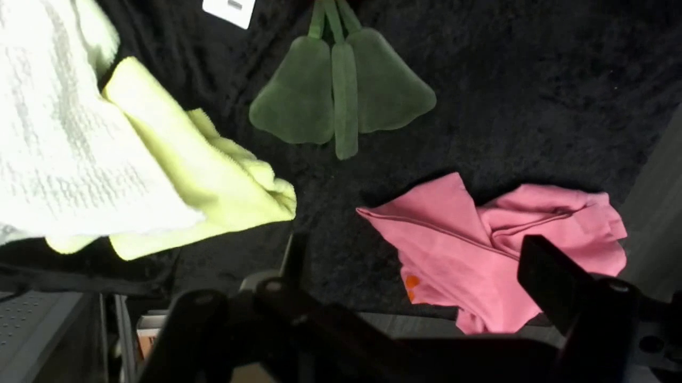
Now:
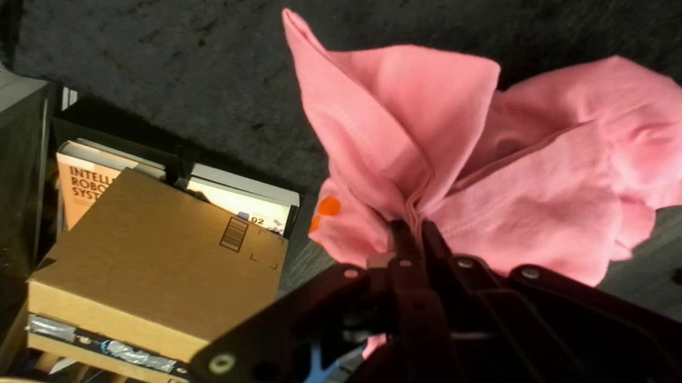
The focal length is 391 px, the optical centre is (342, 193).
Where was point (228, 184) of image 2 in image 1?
hidden
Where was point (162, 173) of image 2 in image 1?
hidden
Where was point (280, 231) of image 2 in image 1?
hidden
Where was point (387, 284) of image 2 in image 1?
on the gripper
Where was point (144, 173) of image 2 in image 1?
hidden
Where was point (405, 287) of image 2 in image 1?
on the gripper
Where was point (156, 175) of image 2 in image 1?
hidden
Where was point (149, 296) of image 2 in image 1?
out of view
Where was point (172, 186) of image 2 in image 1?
hidden
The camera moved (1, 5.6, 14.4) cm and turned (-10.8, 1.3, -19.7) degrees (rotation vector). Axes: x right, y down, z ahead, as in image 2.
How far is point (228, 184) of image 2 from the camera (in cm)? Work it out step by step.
Match in image 1: hidden, so can't triangulate
Depth ≈ 71.9 cm
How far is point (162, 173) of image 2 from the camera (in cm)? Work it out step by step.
Match in image 1: hidden, so can't triangulate
Depth ≈ 72.3 cm
